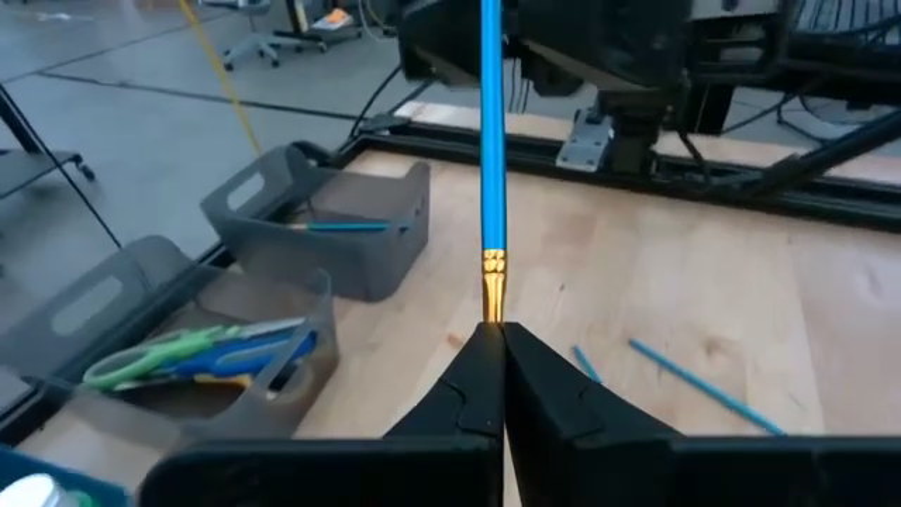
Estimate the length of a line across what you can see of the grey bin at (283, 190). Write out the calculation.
True span: about 21.6 cm
Edges: (202, 209), (427, 235)
Span in pixels = sqrt((427 - 202)^2 + (235 - 209)^2) = 226 px
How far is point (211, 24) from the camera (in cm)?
459.3
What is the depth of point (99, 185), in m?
2.367
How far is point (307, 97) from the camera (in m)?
3.174
